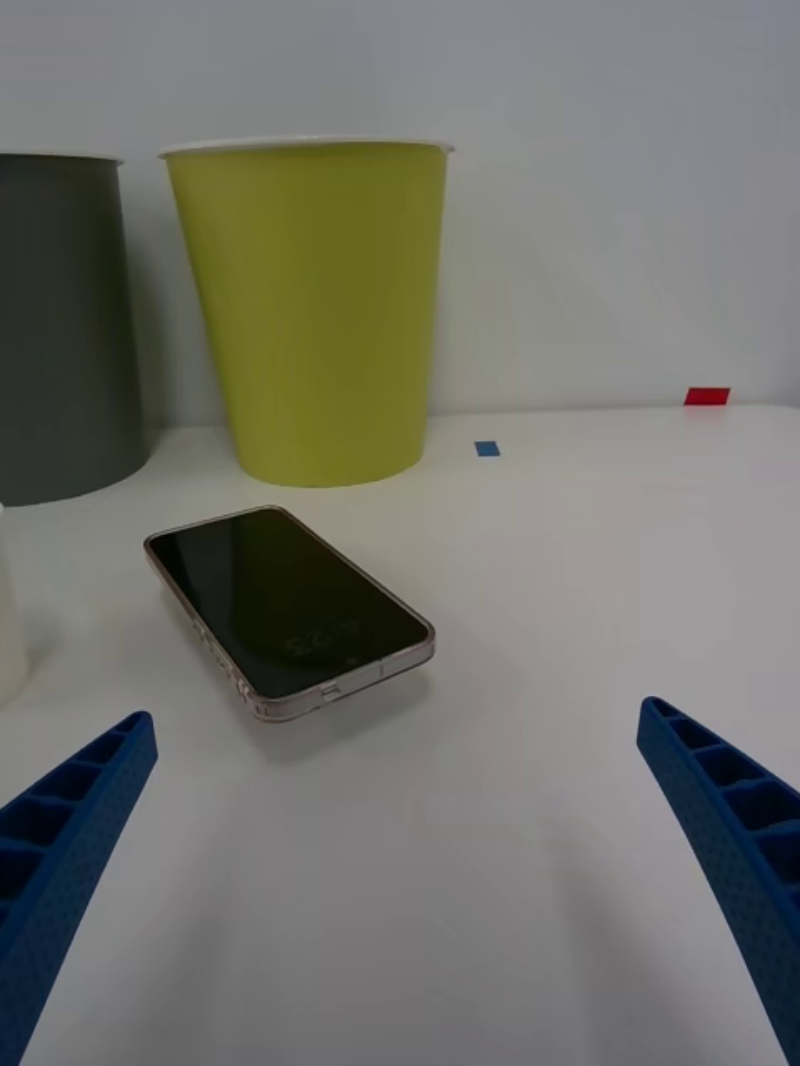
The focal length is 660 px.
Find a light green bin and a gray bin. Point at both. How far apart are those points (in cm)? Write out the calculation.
Light green bin: at (317, 293), depth ~ 42.5 cm
Gray bin: at (70, 402), depth ~ 46.8 cm
Difference in the image plane ~ 19.3 cm
Depth difference = 46.8 - 42.5 = 4.3 cm
Straight-line distance = sqrt(difference in the image plane**2 + depth difference**2) = sqrt(19.3**2 + 4.3**2) = 19.8 cm
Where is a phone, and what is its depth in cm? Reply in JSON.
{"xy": [287, 620], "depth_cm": 27.3}
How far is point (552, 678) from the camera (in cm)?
29.7
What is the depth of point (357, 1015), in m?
0.174
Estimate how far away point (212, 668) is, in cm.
30.9
